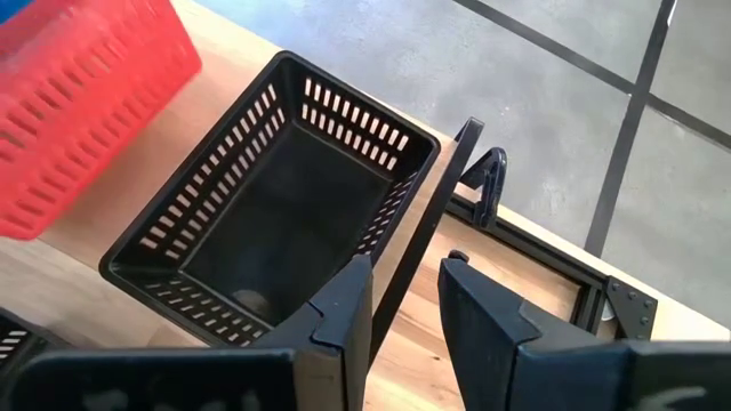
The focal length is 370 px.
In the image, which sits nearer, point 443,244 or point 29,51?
point 29,51

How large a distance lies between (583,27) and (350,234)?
2.10m

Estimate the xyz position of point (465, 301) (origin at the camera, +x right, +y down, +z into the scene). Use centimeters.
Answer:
(2.0, 2.1, 8.1)

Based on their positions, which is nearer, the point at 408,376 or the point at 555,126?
the point at 408,376

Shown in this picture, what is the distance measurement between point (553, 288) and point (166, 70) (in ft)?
1.40

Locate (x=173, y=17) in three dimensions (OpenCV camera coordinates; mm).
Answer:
(-122, -116, 224)

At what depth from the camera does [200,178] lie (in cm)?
20.6

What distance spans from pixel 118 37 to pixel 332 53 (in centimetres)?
141.6

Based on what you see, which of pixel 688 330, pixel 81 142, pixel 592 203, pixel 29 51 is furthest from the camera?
pixel 592 203

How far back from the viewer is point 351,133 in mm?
247

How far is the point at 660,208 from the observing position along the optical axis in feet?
5.21

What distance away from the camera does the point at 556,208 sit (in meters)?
1.50

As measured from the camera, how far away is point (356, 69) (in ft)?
4.96

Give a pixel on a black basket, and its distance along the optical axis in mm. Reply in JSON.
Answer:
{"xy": [286, 217], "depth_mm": 245}

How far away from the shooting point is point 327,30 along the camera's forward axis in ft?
5.05

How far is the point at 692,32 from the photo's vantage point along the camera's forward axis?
1.95m

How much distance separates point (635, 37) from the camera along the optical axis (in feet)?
6.12

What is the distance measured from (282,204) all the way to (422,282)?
0.21 metres
